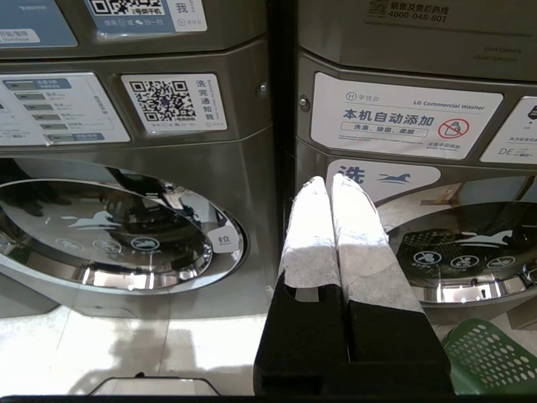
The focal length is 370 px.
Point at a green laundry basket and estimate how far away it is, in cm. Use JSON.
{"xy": [497, 368], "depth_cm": 97.0}
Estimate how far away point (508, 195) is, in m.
0.518
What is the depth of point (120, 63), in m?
0.356
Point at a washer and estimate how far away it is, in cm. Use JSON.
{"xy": [500, 167], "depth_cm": 45.5}
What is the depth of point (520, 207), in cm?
54.8
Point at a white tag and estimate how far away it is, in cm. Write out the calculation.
Position in the image: (376, 118)
Edges: (312, 108), (483, 128)
Apparent size = sqrt((483 - 312)^2 + (128 - 108)^2) = 172 px
Actual size: about 19.0 cm
Distance = focal length * actual size / apparent size = 370 * 19.0 / 172 = 40.9 cm
